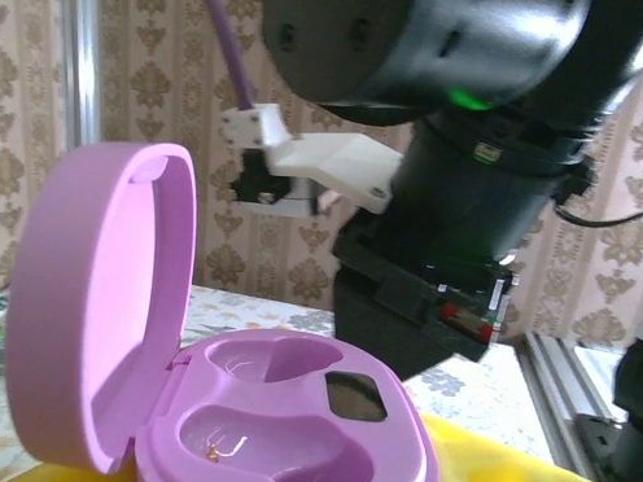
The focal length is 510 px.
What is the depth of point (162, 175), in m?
0.083
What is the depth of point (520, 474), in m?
0.068
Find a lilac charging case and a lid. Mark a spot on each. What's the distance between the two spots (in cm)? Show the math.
Lilac charging case: pixel (279, 446), depth ≈ 6.9 cm
Lid: pixel (65, 391), depth ≈ 5.0 cm
Gap in the image plane ≈ 2.5 cm
Depth gap = 6.9 − 5.0 = 1.9 cm
Total distance = √(gap in the image plane² + depth gap²) = √(2.5² + 1.9²) = 3.1 cm
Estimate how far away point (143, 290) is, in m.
0.092
